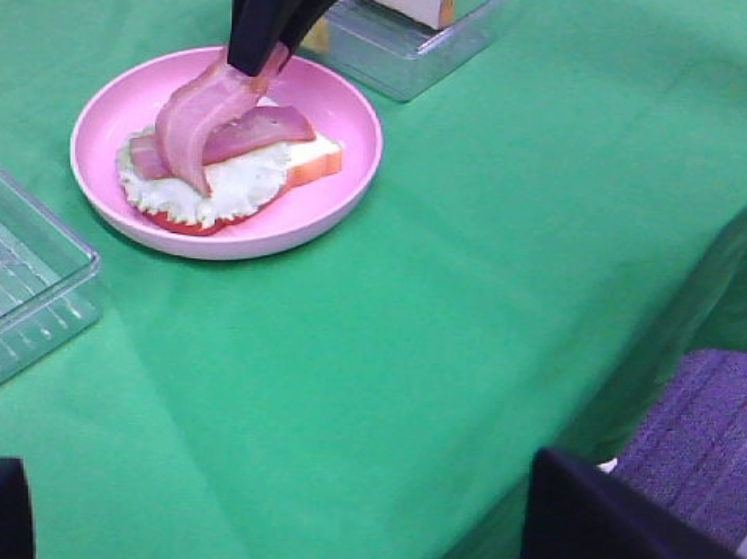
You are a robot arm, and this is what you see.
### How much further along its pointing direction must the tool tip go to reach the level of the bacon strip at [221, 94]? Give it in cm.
Approx. 38.7 cm.

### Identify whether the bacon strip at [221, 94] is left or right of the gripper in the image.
The bacon strip at [221, 94]? left.

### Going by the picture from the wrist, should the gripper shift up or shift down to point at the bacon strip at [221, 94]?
Shift up, then it points at the bacon strip at [221, 94].

